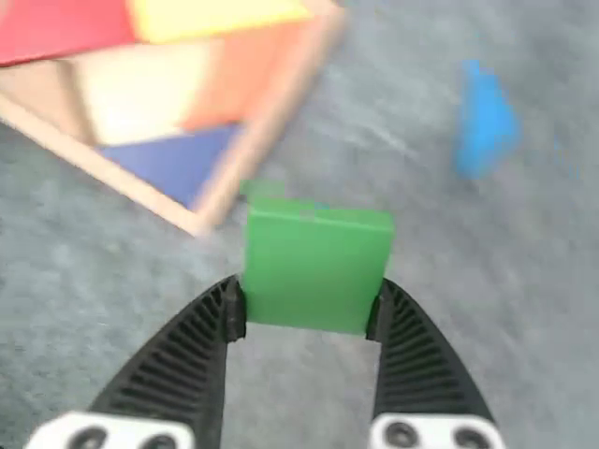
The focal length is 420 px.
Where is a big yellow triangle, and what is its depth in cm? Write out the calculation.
Pixel: (163, 21)
Edges: (134, 21), (290, 21)
Apparent span = 290 - 134 = 156 px
Physical span ~ 6.4 cm
Distance from the camera = focal length * physical span / apparent span = 420 * 6.4 / 156 = 17.2 cm
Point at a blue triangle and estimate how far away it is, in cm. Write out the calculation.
Pixel: (489, 126)
Edges: (484, 173), (495, 75)
Apparent span = sqrt((495 - 484)**2 + (173 - 75)**2) = 99 px
Physical span ~ 4.7 cm
Distance from the camera = focal length * physical span / apparent span = 420 * 4.7 / 99 = 19.9 cm
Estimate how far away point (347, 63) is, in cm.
19.5
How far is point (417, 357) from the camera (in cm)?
9.5
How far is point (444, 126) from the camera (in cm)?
20.7
